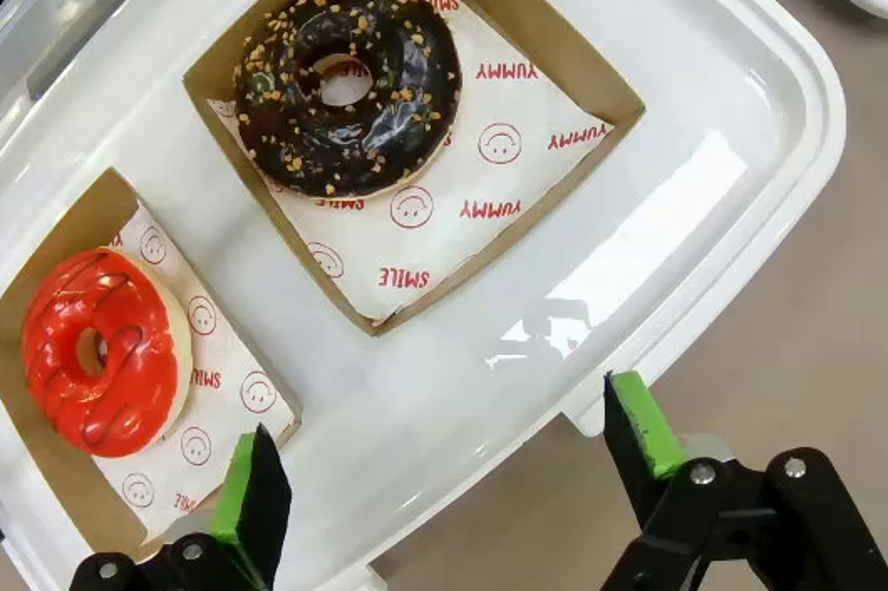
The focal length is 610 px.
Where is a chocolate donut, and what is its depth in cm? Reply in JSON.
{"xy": [319, 148], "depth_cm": 22.4}
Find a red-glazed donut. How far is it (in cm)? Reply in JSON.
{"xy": [111, 414], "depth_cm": 23.4}
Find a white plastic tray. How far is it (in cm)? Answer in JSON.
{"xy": [614, 285], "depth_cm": 22.3}
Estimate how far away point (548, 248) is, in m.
0.230
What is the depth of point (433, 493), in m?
0.221
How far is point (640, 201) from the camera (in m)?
0.224
